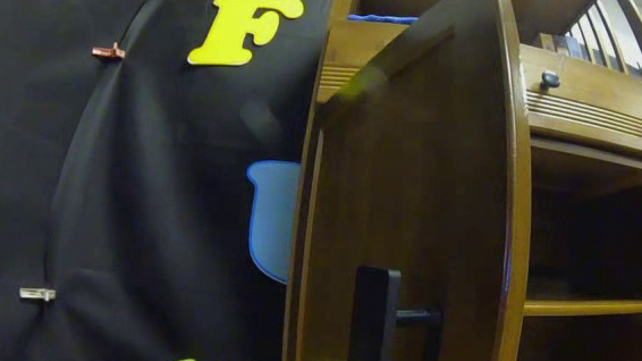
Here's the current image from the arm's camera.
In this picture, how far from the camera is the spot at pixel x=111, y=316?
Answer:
approximately 73.5 cm
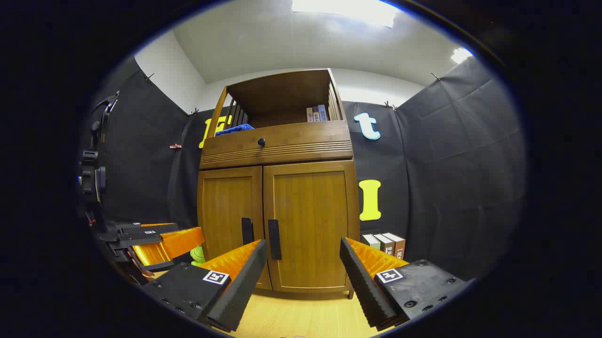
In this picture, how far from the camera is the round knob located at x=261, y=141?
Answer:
approximately 46.8 cm
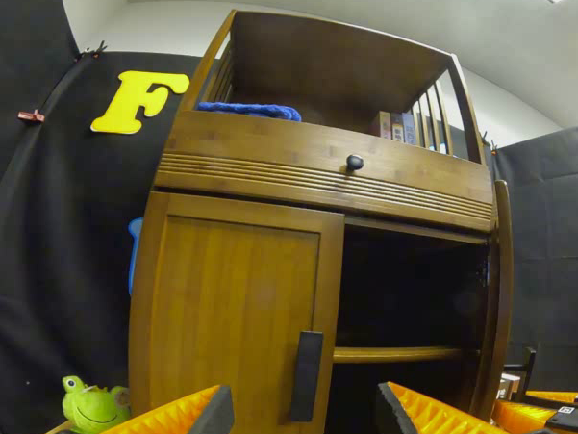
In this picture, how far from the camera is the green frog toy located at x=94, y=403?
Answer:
approximately 37.0 cm
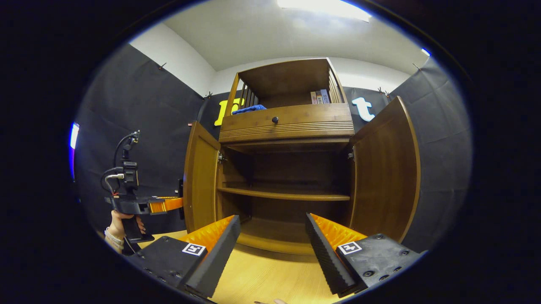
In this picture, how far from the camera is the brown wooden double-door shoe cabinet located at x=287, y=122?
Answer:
approximately 49.8 cm
